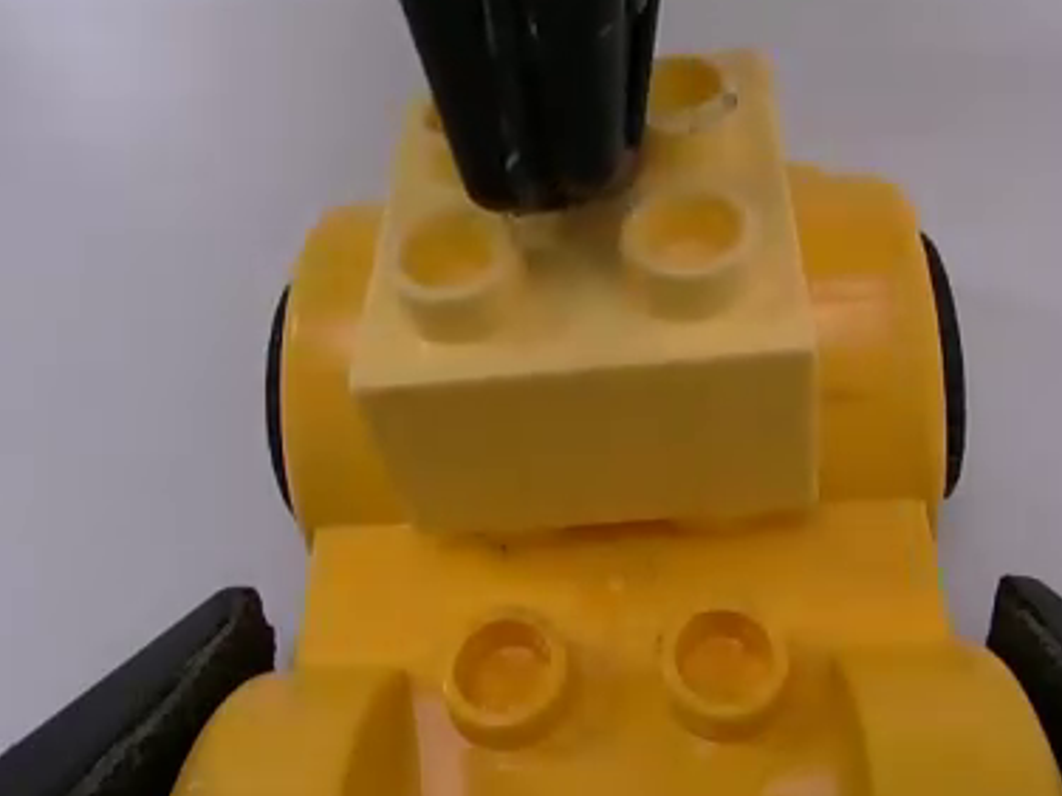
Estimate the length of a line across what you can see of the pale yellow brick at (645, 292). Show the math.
Actual span ≈ 3.2 cm
Edges: (363, 313), (805, 281)
Apparent span = sqrt((805 - 363)^2 + (313 - 281)^2) = 443 px
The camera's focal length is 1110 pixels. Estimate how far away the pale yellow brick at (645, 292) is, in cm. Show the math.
Distance from the camera = focal length * actual span / apparent span = 1110 * 3.2 / 443 = 8.0 cm
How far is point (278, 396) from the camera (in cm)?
10.1
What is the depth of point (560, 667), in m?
0.084
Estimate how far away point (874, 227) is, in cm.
10.2
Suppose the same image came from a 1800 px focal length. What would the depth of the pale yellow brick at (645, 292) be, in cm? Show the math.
Distance from the camera = focal length * actual span / apparent span = 1800 * 3.2 / 443 = 13.0 cm
